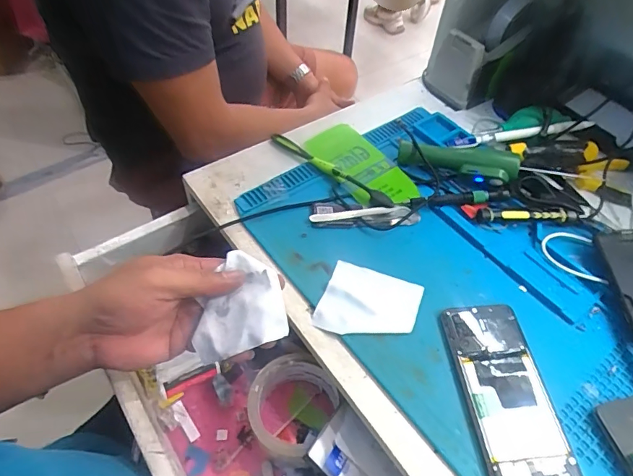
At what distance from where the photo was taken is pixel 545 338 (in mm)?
406

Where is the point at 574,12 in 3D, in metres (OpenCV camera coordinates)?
(0.336, -0.294, 0.562)

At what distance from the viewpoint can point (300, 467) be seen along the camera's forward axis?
0.425 metres

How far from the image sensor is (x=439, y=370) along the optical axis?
1.247ft

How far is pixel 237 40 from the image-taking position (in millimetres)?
682

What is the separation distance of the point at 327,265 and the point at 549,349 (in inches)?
8.72

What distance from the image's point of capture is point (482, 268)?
0.452 metres

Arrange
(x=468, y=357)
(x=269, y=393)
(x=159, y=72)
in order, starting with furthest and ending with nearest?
(x=159, y=72)
(x=269, y=393)
(x=468, y=357)

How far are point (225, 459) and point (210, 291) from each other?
0.607 feet

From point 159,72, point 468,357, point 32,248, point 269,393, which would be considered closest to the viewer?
point 468,357

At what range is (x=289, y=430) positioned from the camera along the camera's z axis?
1.465 feet

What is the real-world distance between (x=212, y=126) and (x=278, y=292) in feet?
1.249

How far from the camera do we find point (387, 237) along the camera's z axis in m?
0.471

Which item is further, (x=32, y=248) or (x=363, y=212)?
(x=32, y=248)

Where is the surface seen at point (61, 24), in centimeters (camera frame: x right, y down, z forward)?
(-36.1, -30.1, 62.0)

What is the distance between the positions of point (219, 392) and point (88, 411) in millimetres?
209

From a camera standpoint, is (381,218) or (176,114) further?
(176,114)

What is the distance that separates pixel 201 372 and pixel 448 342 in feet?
0.804

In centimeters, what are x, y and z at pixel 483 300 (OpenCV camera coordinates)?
(16.1, 6.0, 42.1)

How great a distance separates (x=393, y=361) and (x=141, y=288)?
0.720 feet

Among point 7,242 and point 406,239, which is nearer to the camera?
point 406,239

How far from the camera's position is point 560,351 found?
40.1cm

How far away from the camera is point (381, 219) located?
481 mm
